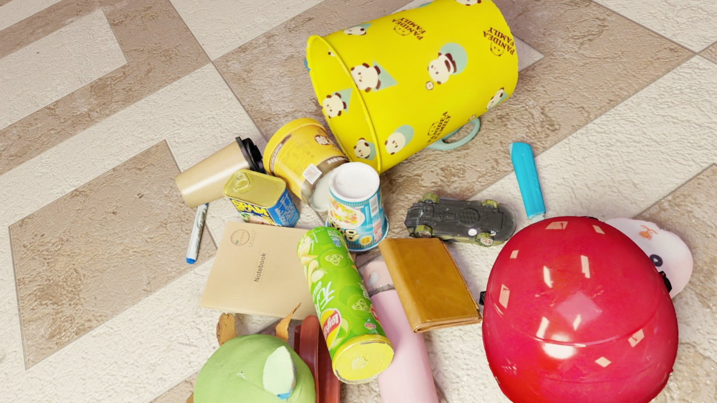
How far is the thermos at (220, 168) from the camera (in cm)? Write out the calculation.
Edge pixels: (181, 195), (259, 150)
True span across the view ≈ 15.2 cm
Span in pixels = √((259 − 181)² + (195 − 150)²) = 90 px
Focal length ≈ 510 px
Depth = focal length × true span ÷ span in pixels = 510 × 15.2 ÷ 90 = 86.1 cm
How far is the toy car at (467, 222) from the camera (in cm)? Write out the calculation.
Edge pixels: (407, 213), (517, 226)
True span across the view ≈ 15.8 cm
Span in pixels = √((517 − 407)² + (226 − 213)²) = 111 px
Depth = focal length × true span ÷ span in pixels = 510 × 15.8 ÷ 111 = 72.6 cm
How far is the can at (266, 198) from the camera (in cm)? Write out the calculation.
Edge pixels: (223, 193), (295, 204)
True span across the view ≈ 11.6 cm
Span in pixels = √((295 − 223)² + (204 − 193)²) = 73 px
Depth = focal length × true span ÷ span in pixels = 510 × 11.6 ÷ 73 = 81.0 cm
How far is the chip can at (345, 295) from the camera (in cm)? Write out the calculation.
Edge pixels: (311, 228), (372, 380)
True span across the view ≈ 20.7 cm
Span in pixels = √((372 − 311)² + (380 − 228)²) = 164 px
Depth = focal length × true span ÷ span in pixels = 510 × 20.7 ÷ 164 = 64.4 cm
